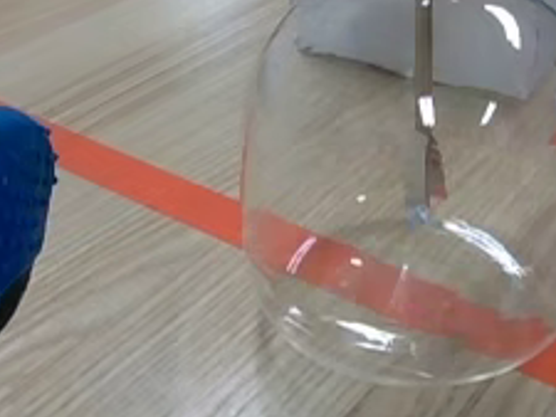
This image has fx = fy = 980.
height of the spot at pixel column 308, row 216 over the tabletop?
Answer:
Its height is 5.4cm.
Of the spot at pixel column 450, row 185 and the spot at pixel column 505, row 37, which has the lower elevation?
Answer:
The spot at pixel column 450, row 185 is lower.
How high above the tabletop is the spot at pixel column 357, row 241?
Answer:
It's 5.1cm up.
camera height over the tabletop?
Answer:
The camera is at 18.3cm.
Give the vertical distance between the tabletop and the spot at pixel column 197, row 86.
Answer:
Its height is 0.0cm.
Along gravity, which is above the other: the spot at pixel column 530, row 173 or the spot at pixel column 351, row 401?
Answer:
It's the spot at pixel column 530, row 173.
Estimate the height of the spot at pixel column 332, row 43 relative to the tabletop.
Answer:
It's 8.8cm up.
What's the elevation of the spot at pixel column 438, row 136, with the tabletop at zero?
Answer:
It's 7.3cm up.
